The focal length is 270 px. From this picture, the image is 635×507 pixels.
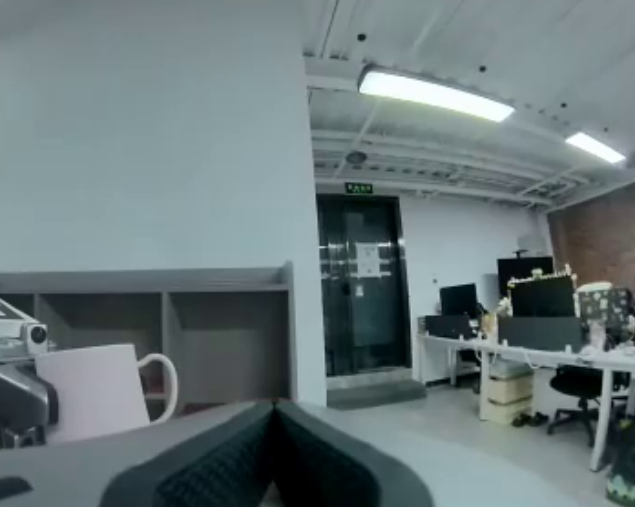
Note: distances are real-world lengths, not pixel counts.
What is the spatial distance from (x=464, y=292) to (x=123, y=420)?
343.6 centimetres

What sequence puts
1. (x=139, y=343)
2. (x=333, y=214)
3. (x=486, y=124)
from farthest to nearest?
(x=333, y=214) → (x=486, y=124) → (x=139, y=343)

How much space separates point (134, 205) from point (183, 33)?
0.702 metres

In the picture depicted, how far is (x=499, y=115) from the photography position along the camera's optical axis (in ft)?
6.010

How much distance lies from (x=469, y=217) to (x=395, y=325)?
221.0 cm

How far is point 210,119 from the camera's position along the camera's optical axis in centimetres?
75.5

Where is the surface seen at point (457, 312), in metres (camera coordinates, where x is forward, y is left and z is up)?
(3.151, -1.674, -0.686)

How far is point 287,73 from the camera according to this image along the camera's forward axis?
848 mm

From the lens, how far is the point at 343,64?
1.824m

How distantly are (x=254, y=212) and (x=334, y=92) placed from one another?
74.86 inches

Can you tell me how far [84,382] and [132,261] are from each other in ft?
1.895

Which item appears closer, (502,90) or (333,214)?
(502,90)

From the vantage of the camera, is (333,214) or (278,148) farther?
(333,214)

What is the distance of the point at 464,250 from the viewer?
4.236m

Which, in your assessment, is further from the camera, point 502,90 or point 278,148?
point 502,90

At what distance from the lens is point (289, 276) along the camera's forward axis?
572mm

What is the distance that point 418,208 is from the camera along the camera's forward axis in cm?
420.2

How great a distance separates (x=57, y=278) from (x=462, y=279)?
4649 mm

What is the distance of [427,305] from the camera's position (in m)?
3.918

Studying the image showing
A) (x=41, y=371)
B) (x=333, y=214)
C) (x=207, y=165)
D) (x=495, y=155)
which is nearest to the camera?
(x=41, y=371)

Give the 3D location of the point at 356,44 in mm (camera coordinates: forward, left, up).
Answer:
(1692, -314, 1448)

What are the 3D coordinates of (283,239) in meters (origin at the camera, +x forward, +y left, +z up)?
(0.740, 0.090, 0.037)

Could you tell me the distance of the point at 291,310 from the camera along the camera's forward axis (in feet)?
1.811
